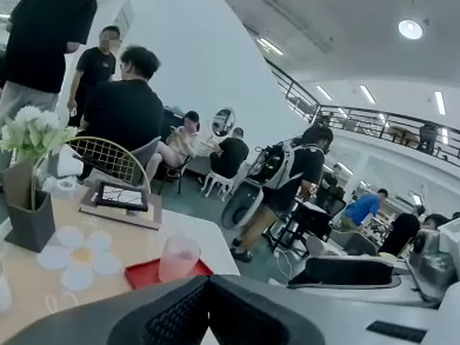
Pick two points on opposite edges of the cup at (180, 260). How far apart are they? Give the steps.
Real size ≈ 6.9 cm
Edges: (161, 256), (194, 264)
Size in the image = √((194 − 161)² + (264 − 256)²) = 34 px
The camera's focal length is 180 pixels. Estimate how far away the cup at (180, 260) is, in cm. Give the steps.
Depth = focal length × real size ÷ size in the image = 180 × 6.9 ÷ 34 = 36.5 cm
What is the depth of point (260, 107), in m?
3.37
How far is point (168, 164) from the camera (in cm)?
207.8
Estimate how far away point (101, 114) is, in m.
0.81
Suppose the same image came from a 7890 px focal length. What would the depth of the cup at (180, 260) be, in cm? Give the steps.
Depth = focal length × real size ÷ size in the image = 7890 × 6.9 ÷ 34 = 1601.2 cm
